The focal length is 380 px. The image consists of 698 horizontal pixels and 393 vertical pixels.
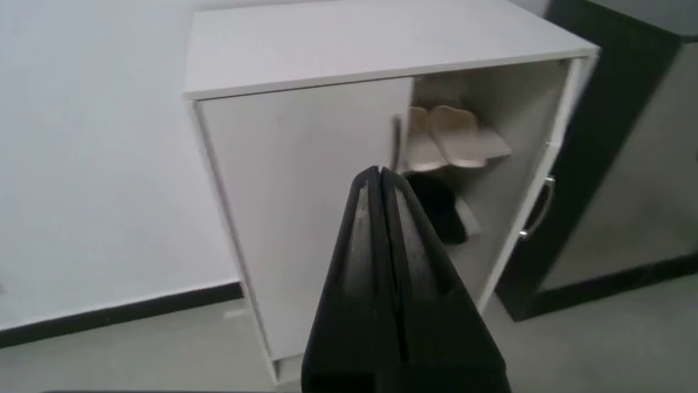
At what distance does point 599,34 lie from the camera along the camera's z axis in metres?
0.580

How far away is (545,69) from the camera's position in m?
0.511

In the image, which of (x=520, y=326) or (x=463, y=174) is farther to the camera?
(x=520, y=326)

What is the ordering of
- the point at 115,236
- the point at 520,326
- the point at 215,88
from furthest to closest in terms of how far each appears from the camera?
1. the point at 520,326
2. the point at 115,236
3. the point at 215,88

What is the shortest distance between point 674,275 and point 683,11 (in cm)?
78.1

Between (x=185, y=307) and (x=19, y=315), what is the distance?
1.102 ft

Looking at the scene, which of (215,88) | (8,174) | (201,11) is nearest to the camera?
(215,88)

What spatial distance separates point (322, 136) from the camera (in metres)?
0.406

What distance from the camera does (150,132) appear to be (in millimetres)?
623

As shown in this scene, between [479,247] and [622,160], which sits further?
[479,247]

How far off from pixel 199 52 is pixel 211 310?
0.699m

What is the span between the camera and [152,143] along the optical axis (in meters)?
0.635

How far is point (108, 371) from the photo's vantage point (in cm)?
82.9

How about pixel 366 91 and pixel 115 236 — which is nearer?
pixel 366 91

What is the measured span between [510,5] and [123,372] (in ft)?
3.305

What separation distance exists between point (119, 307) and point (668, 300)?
4.473 feet

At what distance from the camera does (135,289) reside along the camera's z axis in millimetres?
862

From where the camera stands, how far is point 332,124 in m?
0.401

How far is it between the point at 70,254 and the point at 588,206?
964 mm

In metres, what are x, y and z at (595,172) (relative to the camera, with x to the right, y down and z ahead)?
(0.401, -0.039, 0.623)

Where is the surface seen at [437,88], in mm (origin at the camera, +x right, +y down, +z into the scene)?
(160, -195, 696)

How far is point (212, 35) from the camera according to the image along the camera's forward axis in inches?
17.43

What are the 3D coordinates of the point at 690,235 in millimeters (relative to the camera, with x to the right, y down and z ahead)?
(755, 87, 848)
